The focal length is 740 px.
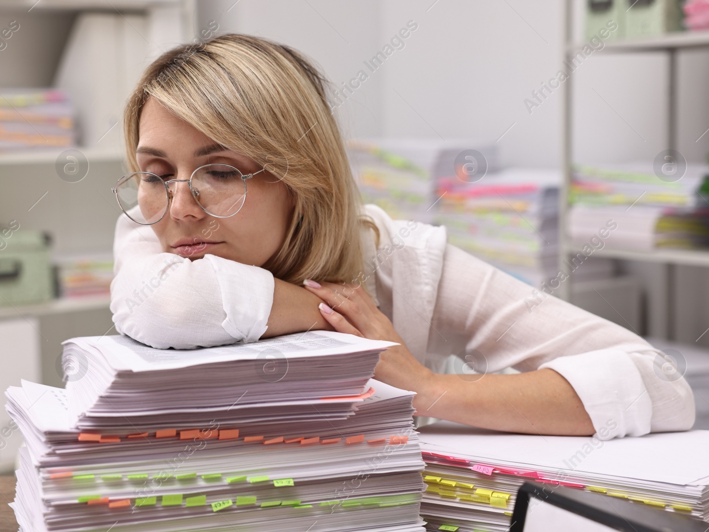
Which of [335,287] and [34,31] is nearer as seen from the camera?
[335,287]

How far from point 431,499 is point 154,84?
554mm

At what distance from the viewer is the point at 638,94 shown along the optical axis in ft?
7.61

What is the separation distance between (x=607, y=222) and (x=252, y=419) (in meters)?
1.69

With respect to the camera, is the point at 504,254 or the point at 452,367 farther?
the point at 504,254

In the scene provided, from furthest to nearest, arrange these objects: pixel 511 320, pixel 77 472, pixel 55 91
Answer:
pixel 55 91, pixel 511 320, pixel 77 472

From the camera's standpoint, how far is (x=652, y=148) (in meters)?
2.30

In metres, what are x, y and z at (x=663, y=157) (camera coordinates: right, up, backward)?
(0.95, 0.33, -2.27)

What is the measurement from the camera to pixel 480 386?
0.85 m

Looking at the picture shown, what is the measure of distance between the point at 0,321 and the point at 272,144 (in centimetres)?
175

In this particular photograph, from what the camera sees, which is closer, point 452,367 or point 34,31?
point 452,367

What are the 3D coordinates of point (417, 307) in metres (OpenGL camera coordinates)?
(0.09, -0.06, -1.06)

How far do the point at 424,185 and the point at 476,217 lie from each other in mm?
227

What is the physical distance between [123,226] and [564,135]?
1.44 metres

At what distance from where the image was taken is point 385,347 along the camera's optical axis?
2.00ft

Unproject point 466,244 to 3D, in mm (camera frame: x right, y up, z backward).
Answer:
(380, 73, -2512)

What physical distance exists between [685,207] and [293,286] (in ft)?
4.81

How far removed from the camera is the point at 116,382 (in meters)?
0.55

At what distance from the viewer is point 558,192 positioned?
228cm

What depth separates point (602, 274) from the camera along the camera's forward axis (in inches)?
91.9

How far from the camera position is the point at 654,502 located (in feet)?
2.07

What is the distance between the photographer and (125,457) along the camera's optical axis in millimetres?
569

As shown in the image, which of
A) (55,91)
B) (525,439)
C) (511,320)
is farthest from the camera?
(55,91)
